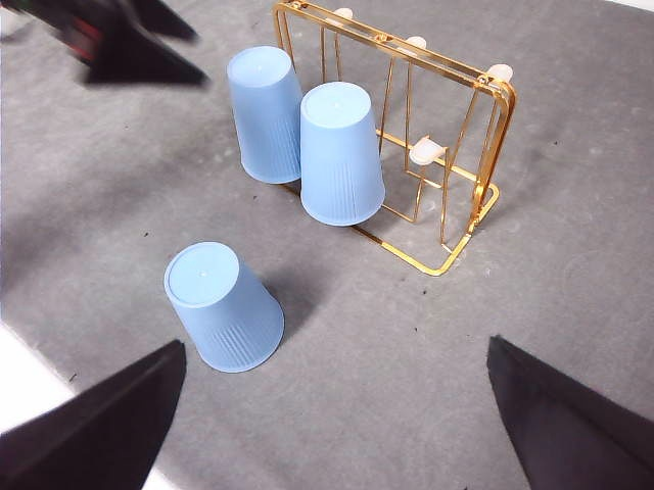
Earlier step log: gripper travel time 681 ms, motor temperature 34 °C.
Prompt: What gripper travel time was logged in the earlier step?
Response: The logged gripper travel time was 681 ms.

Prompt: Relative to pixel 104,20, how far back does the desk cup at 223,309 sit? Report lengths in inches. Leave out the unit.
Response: 2

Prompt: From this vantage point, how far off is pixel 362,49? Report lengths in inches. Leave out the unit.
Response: 25

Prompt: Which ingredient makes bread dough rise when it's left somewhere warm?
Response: Yeast

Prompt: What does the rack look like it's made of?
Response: Gold-coloured metal wire

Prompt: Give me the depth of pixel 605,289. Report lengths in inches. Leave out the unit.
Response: 17

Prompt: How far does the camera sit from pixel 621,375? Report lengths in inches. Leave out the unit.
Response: 15

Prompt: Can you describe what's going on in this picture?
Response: Three light blue cups sit upside down on a dark grey surface, two of them on a gold wire rack and one standing apart in front. Dark, blurry shapes reach in at the lower corners, and another dark blurry shape is at the upper left.

